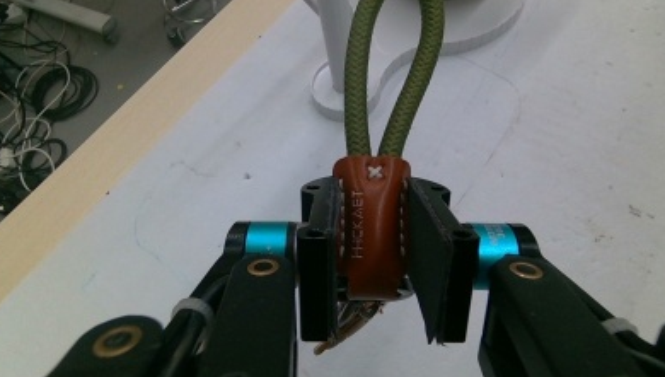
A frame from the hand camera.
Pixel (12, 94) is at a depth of one hundred twenty-three centimetres.
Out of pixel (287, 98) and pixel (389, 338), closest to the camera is pixel (389, 338).
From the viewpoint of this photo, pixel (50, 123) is one hundred nineteen centimetres away.
